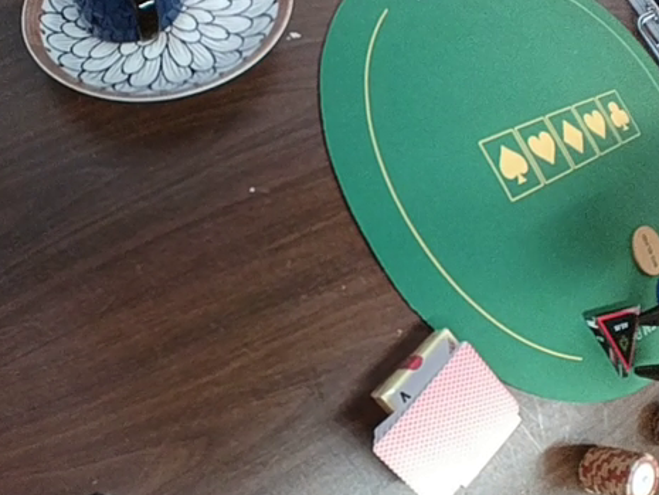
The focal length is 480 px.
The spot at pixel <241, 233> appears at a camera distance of 312 mm.
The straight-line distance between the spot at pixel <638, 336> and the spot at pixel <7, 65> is 584 mm.
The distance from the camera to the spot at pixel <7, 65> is 301 mm.
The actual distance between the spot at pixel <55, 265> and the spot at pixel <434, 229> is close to 266 mm.
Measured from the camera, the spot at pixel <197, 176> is 315 mm away.
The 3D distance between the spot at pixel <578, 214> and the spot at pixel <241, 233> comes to 290 mm.
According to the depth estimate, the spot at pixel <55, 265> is 277 mm from the camera.
